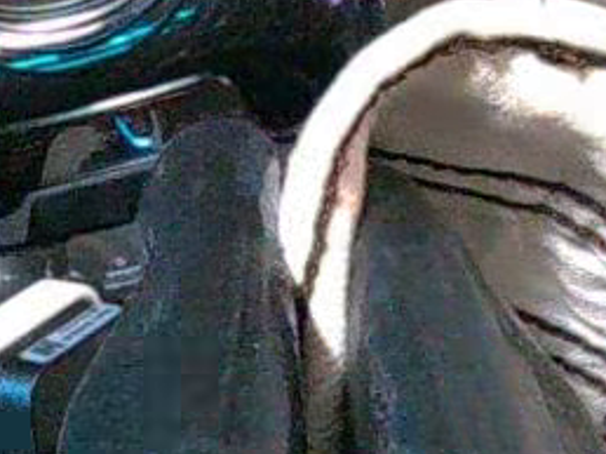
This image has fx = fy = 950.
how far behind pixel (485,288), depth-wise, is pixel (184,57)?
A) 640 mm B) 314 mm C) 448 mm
A)
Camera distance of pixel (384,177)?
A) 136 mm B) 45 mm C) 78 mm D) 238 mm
C)
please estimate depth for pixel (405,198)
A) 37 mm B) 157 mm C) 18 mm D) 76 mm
D)
